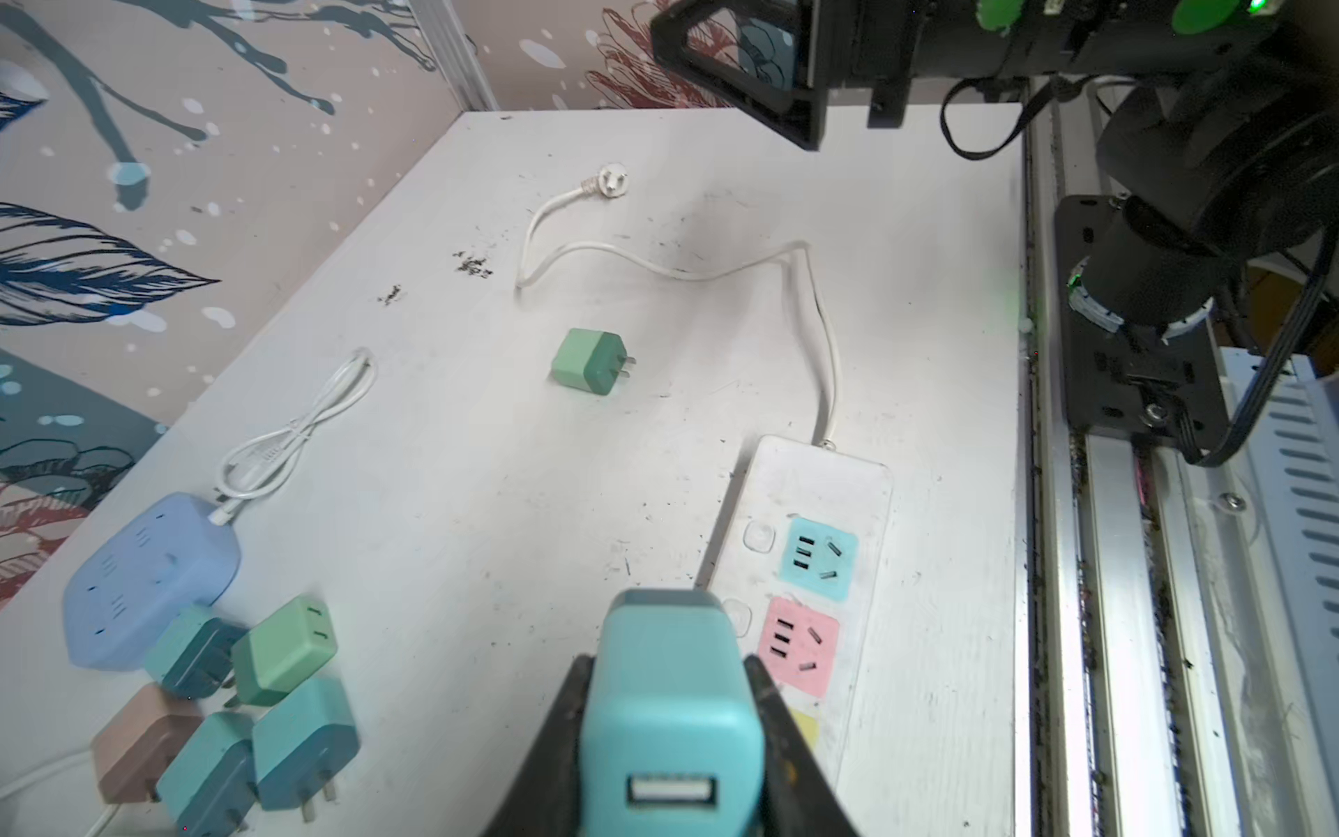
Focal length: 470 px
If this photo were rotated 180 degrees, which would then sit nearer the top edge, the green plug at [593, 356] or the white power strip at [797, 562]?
the white power strip

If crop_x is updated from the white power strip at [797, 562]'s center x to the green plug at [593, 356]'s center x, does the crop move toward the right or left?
left

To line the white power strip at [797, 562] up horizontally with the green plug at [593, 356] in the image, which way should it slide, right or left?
left

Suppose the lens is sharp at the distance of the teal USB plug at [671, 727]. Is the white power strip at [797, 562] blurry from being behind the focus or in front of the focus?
behind the focus

